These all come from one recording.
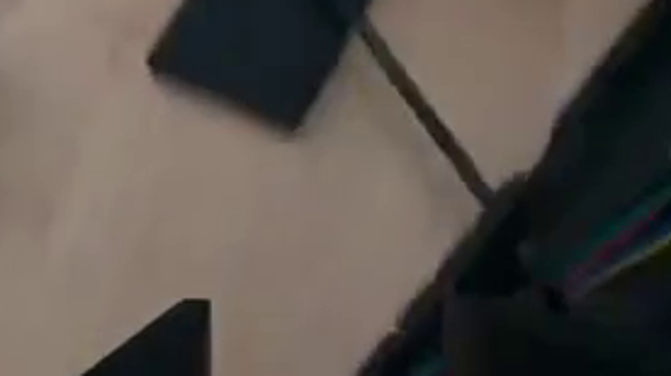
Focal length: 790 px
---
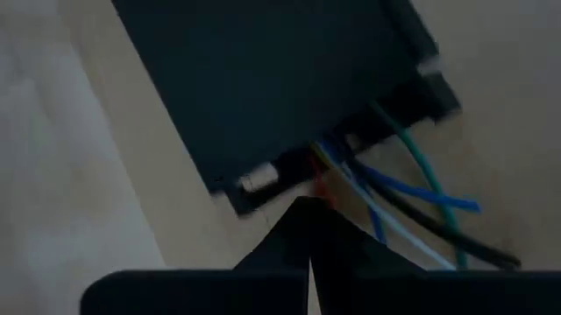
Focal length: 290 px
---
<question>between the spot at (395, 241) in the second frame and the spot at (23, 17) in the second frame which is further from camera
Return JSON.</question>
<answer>{"value": "spot at (23, 17) in the second frame"}</answer>
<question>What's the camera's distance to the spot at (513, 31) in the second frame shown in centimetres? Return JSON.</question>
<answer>{"value_cm": 8.0}</answer>
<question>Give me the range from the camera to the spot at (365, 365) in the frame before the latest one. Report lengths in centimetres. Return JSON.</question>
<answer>{"value_cm": 19.4}</answer>
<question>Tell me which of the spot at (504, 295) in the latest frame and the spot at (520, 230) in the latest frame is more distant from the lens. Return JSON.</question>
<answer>{"value": "spot at (520, 230) in the latest frame"}</answer>
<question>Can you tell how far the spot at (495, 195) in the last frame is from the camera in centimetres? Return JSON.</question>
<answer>{"value_cm": 8.5}</answer>
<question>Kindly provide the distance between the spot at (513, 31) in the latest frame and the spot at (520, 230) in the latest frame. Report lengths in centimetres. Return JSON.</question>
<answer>{"value_cm": 5.8}</answer>
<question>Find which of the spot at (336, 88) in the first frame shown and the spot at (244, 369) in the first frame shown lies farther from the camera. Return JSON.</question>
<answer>{"value": "spot at (336, 88) in the first frame shown"}</answer>
